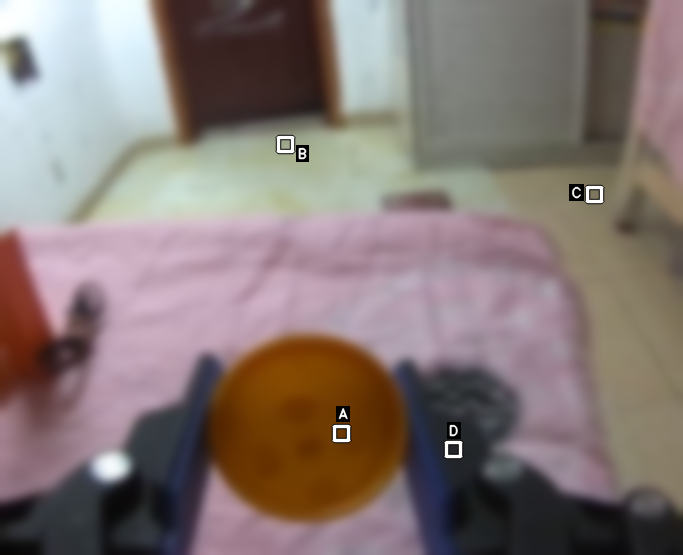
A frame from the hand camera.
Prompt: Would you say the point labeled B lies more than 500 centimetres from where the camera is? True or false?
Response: false

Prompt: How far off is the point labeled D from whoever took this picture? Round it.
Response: 9 centimetres

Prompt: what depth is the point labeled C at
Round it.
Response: 186 centimetres

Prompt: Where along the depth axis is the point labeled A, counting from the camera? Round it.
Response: 11 centimetres

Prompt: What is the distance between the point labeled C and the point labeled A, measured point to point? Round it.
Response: 207 centimetres

